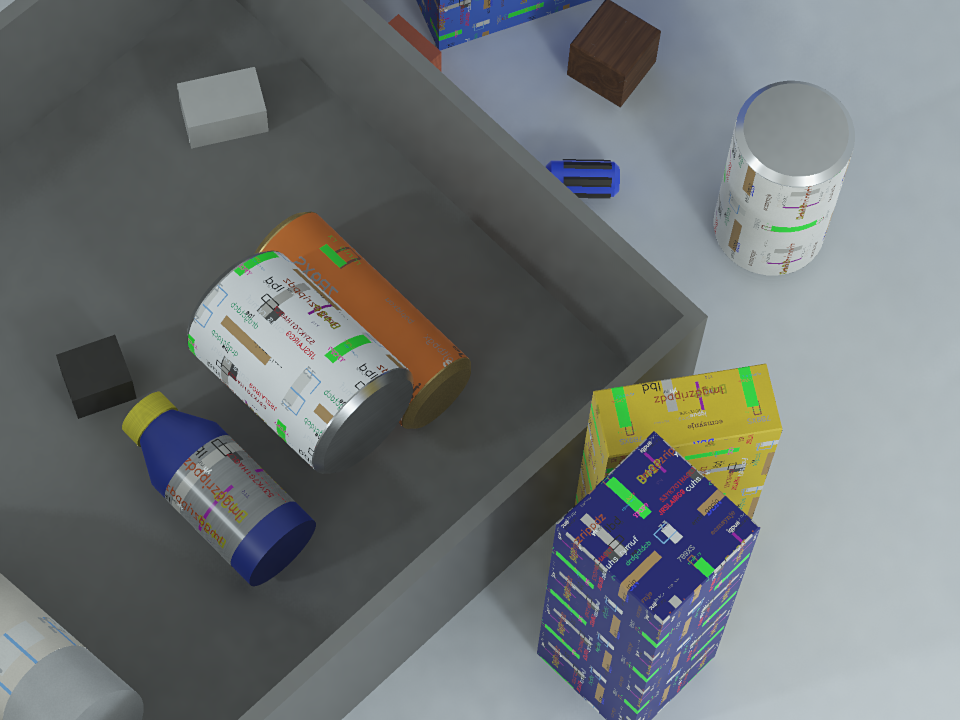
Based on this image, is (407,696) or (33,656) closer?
(33,656)

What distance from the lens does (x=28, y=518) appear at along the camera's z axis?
1489 millimetres

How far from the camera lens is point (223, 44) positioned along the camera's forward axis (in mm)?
1613

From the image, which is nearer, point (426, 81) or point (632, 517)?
point (632, 517)

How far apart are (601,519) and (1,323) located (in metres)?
0.433

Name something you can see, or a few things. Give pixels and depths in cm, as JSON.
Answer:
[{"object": "box", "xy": [643, 582], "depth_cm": 126.5}]

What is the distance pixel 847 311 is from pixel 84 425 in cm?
44.4

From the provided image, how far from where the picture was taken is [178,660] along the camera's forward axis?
145.9 cm

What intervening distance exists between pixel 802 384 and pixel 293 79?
35.5 centimetres

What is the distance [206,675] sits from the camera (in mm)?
1456

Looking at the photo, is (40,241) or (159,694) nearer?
(159,694)

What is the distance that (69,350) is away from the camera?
4.926 ft

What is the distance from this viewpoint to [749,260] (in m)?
1.547

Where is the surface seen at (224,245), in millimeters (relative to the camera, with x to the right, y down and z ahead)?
(-149, -67, 1559)

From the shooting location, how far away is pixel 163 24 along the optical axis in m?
1.617

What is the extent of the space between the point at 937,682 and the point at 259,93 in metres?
0.517

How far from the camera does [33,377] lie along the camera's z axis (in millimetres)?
1523

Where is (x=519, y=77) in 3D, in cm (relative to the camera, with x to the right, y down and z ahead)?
(2.4, -17.0, 161.2)
